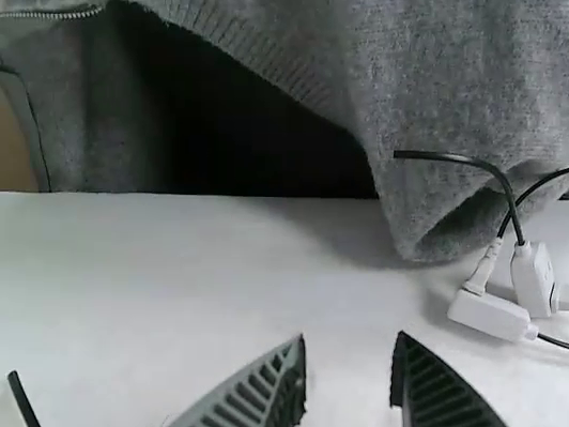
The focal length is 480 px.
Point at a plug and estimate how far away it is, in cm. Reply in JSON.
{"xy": [485, 313], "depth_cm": 28.1}
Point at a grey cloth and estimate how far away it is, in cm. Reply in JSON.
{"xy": [529, 86], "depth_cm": 26.1}
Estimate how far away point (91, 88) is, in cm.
37.8
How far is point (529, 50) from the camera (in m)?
0.257
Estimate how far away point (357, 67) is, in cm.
28.9
